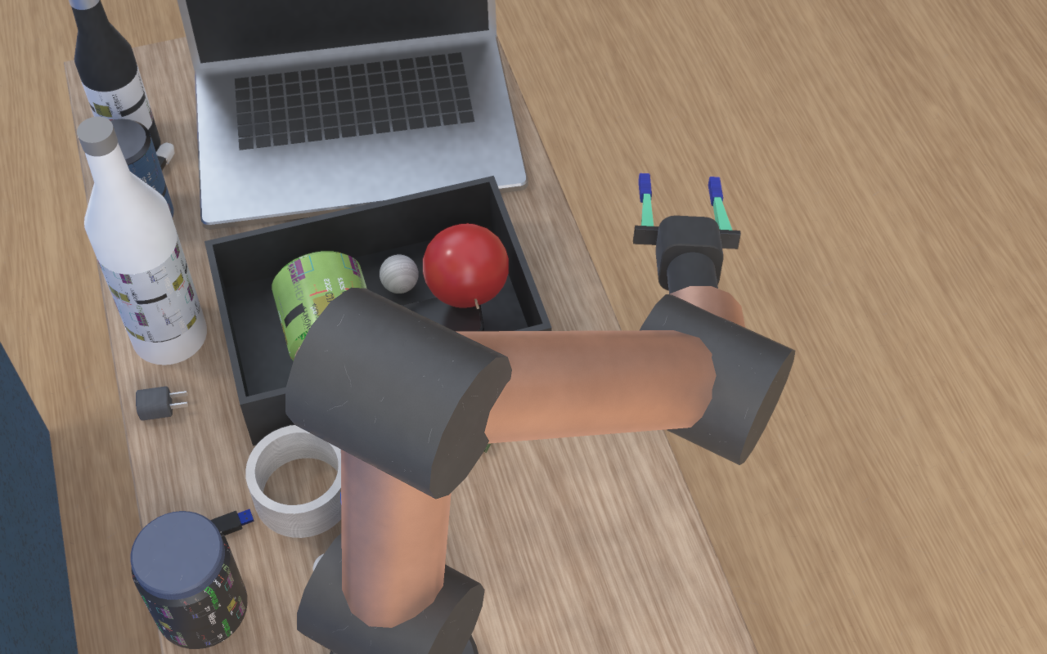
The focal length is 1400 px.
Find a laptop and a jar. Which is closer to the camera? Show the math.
Laptop: at (344, 104), depth ≈ 158.7 cm
Jar: at (189, 580), depth ≈ 114.0 cm
Compare the depths: 114.0 < 158.7
Closer to the camera: jar
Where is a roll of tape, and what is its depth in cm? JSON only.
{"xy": [279, 454], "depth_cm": 131.8}
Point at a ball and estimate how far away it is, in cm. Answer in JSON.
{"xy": [398, 274], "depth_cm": 141.6}
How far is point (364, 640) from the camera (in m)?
1.037
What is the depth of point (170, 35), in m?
2.752
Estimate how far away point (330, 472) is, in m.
1.329
